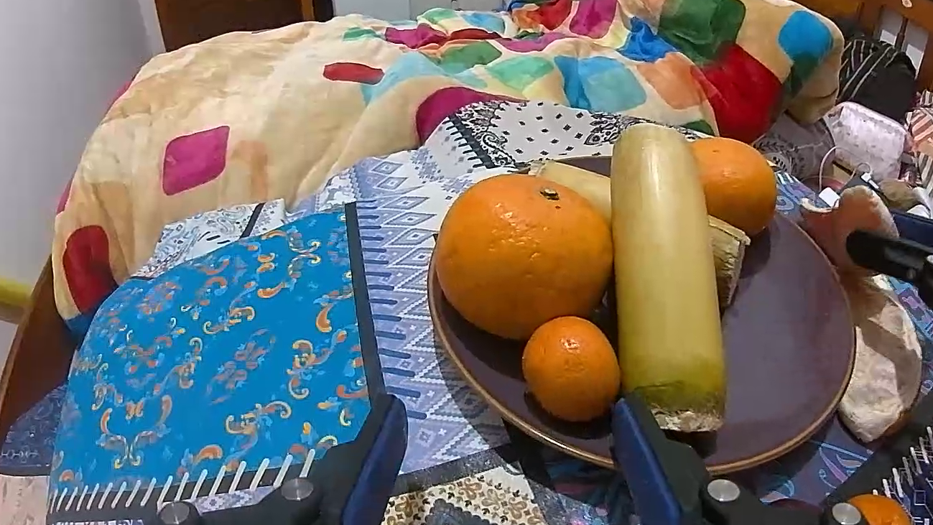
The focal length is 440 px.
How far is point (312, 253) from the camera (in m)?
0.227
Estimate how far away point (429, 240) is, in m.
0.230
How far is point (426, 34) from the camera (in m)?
0.777
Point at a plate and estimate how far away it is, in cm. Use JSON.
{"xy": [791, 332], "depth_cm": 17.0}
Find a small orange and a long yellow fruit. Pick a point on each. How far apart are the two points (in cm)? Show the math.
Small orange: pixel (570, 368), depth ≈ 12.7 cm
Long yellow fruit: pixel (665, 274), depth ≈ 13.4 cm
Offset in the image plane ≈ 4.2 cm
Depth offset = 13.4 - 12.7 = 0.7 cm
Distance = sqrt(offset in the image plane^2 + depth offset^2) = sqrt(4.2^2 + 0.7^2) = 4.3 cm
